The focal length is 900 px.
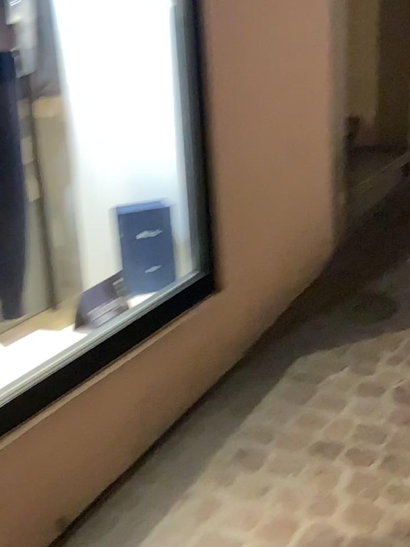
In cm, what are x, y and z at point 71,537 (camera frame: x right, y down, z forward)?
(-30, 60, 208)

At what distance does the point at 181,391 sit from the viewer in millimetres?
2570

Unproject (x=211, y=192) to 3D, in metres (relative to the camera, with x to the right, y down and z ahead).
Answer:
(0.02, -0.24, 2.67)

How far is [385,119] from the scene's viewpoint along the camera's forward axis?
4544 millimetres

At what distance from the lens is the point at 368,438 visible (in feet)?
7.80

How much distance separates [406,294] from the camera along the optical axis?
128 inches

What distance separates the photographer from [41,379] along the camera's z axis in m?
2.05

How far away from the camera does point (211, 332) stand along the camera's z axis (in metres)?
2.71

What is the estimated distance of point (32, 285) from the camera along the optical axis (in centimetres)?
381

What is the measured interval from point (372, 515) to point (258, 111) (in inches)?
54.2

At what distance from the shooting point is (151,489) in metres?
2.23

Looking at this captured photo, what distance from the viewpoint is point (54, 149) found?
371 cm

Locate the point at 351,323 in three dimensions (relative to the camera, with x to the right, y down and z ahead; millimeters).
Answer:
(505, 174, 3081)
